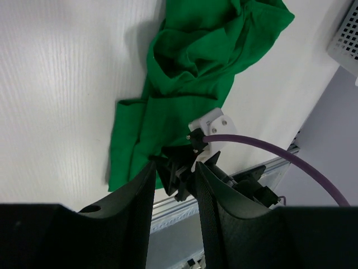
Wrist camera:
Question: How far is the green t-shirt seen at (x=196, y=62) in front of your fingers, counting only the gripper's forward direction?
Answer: Around 7.8 in forward.

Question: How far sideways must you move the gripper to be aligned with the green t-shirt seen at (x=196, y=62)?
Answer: 1.2 in right or so.

